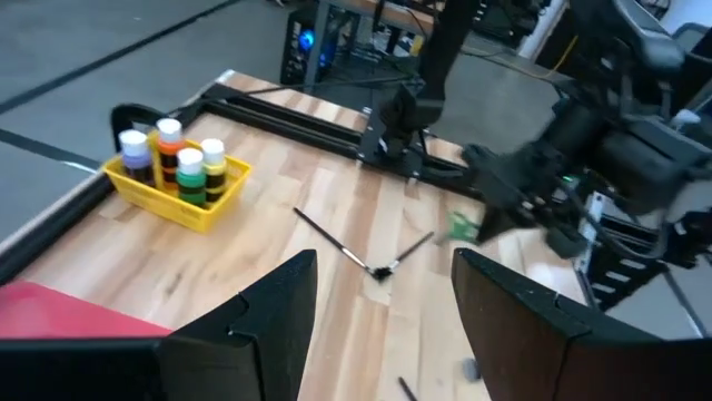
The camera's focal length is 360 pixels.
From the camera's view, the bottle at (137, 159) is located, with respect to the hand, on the left.
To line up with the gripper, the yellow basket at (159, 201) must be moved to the right in this image.
